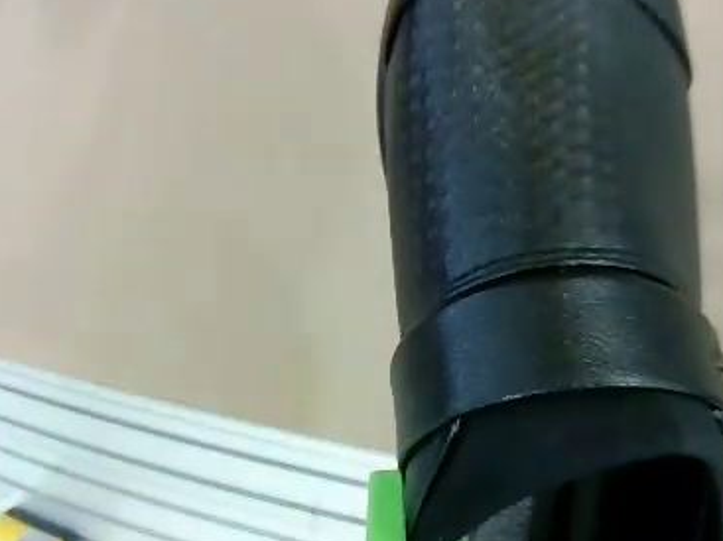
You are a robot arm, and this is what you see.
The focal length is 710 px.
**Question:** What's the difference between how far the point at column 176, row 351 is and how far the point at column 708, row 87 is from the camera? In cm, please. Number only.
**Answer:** 7.8

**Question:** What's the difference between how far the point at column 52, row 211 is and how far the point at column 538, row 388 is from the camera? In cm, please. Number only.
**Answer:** 28.5

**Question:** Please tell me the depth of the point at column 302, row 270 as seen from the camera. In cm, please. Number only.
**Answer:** 35.7

